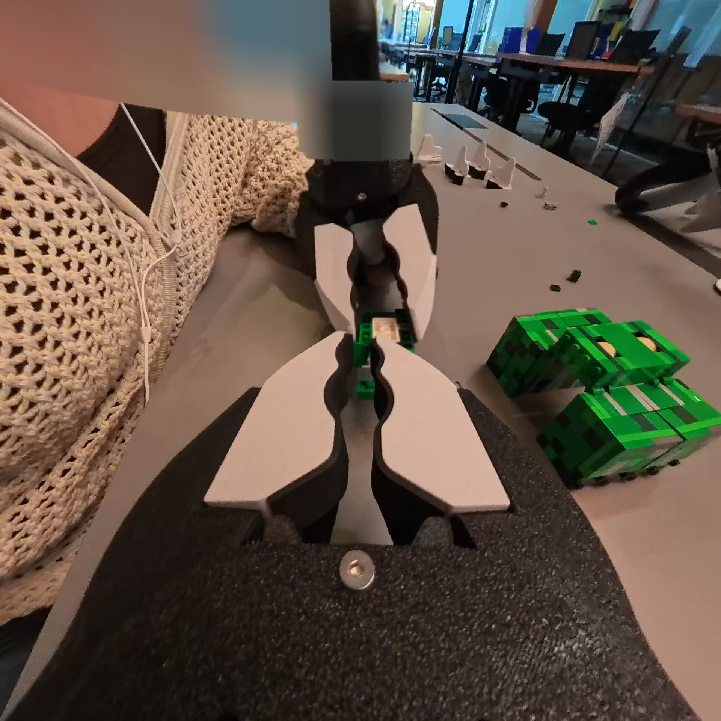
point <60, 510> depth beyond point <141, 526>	127 millimeters
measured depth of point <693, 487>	175 millimeters
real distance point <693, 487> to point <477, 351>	145 millimeters
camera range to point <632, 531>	157 millimeters
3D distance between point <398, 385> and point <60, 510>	231 millimeters
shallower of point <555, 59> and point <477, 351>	point <477, 351>
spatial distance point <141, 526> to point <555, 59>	3365 millimeters
